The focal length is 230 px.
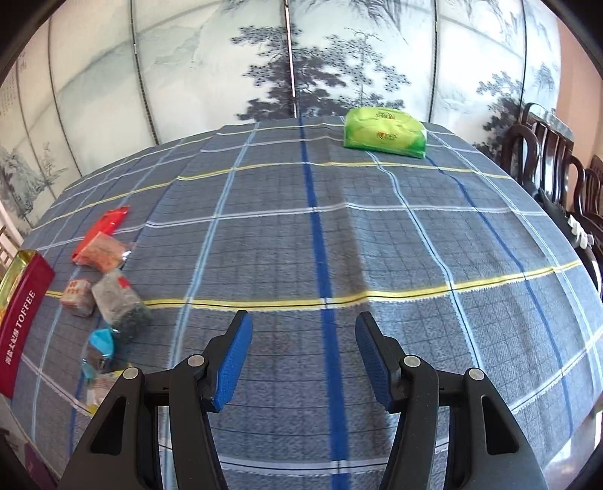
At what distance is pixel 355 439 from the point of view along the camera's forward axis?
96mm

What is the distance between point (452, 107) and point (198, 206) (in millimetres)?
920

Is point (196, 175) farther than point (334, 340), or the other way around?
point (196, 175)

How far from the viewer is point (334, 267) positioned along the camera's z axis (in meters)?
0.18

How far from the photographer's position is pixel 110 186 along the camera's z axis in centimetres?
36.6

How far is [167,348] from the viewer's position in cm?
13.8

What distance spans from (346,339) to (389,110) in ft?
1.23

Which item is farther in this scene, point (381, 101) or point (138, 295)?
point (381, 101)

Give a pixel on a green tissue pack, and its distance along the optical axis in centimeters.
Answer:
[384, 132], 30.7 centimeters

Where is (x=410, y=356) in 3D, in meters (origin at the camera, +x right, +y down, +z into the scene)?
(0.041, 0.038, 0.074)

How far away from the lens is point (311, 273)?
0.18 m

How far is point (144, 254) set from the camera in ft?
0.68

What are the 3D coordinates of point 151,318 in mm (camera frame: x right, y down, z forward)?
(-121, 50, 153)

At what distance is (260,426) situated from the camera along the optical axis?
105 mm

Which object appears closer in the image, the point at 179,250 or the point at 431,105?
the point at 179,250

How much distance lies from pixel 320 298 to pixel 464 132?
38.35 inches

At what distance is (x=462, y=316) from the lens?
0.462 ft

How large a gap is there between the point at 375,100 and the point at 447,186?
0.53m

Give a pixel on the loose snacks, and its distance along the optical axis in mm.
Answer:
(113, 297), 138 mm
